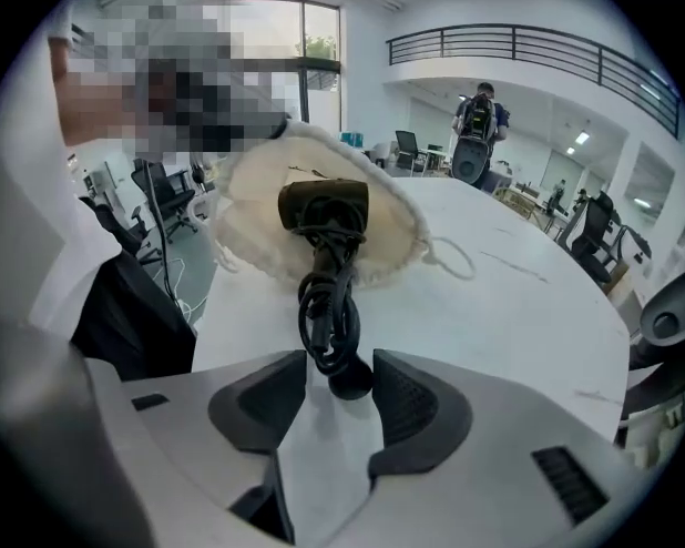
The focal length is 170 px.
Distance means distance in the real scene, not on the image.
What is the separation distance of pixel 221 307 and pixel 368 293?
6.25 inches

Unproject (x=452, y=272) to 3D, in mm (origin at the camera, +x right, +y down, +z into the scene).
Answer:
(140, -1, 192)

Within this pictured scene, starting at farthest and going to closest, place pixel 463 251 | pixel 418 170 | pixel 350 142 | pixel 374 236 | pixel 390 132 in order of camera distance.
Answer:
pixel 390 132, pixel 350 142, pixel 418 170, pixel 463 251, pixel 374 236

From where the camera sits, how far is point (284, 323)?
147mm

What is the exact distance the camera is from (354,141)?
2.849 meters

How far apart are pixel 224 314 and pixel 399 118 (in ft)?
20.393

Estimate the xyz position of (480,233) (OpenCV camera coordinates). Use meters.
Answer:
(0.257, -0.073, 0.256)

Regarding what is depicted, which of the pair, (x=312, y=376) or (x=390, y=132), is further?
(x=390, y=132)

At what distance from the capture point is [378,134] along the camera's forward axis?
3.907 meters

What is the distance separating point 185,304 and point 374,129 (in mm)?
5524

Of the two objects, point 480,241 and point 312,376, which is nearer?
point 312,376

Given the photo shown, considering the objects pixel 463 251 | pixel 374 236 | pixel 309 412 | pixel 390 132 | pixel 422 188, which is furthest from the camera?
pixel 390 132

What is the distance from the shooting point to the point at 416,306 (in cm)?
16.0

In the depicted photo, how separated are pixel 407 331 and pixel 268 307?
13.4cm

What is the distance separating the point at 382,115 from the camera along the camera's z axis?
139.47 inches

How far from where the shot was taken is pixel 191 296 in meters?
1.255

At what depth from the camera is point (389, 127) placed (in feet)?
12.670

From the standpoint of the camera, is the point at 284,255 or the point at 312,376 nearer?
the point at 312,376

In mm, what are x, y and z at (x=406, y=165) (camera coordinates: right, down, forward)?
(1064, -1786, 2388)

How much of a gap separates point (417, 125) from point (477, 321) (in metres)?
6.737

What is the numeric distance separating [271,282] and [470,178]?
1.765 m

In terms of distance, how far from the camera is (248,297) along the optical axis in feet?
0.544

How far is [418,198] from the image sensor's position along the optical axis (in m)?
0.352
